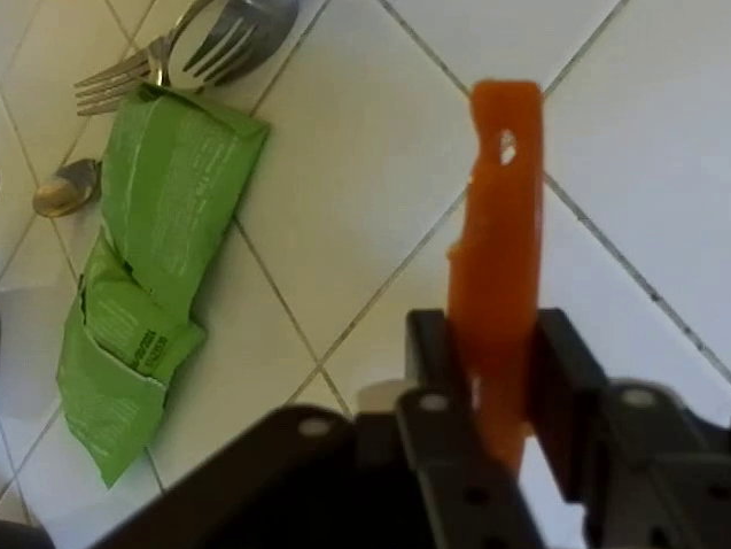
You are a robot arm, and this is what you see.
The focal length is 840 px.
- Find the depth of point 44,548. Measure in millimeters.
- 431mm.
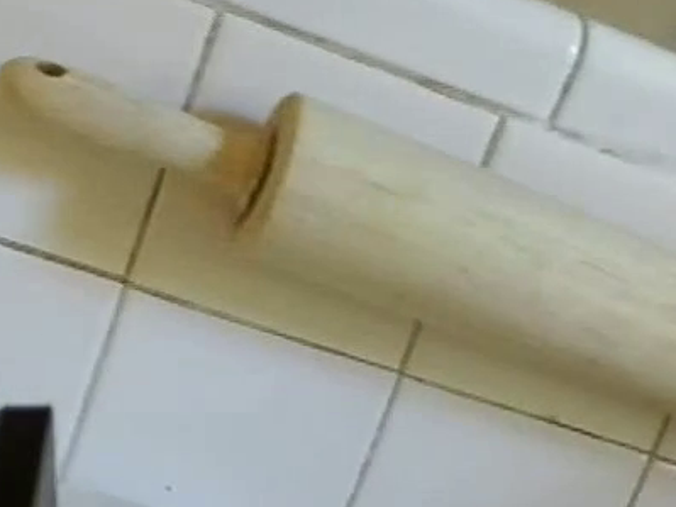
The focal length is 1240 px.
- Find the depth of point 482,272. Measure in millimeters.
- 424mm.
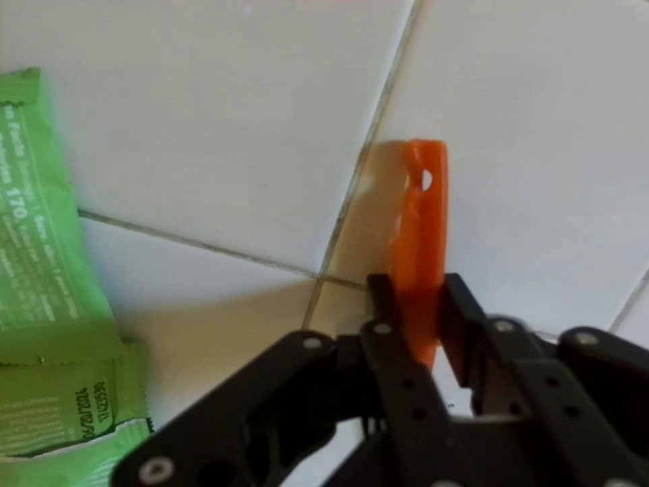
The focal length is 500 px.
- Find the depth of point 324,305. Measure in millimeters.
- 184mm.
